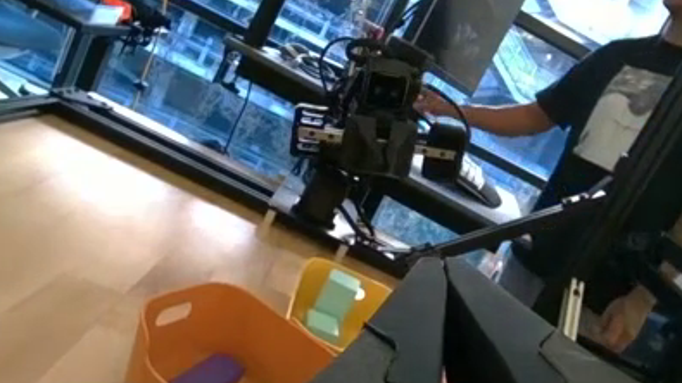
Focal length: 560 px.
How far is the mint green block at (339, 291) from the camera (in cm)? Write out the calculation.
True size ~ 4.1 cm
Edge pixels: (328, 315), (348, 275)
Size in pixels = sqrt((348 - 328)**2 + (315 - 275)**2) = 45 px
Distance from the camera = focal length * true size / size in pixels = 560 * 4.1 / 45 = 51.0 cm
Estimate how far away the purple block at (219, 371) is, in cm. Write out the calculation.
True size ~ 4.5 cm
Edge pixels: (179, 374), (243, 370)
Size in pixels = sqrt((243 - 179)**2 + (374 - 370)**2) = 64 px
Distance from the camera = focal length * true size / size in pixels = 560 * 4.5 / 64 = 39.4 cm
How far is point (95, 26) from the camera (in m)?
1.91
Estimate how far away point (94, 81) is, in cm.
220.9
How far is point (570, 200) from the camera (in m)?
0.78
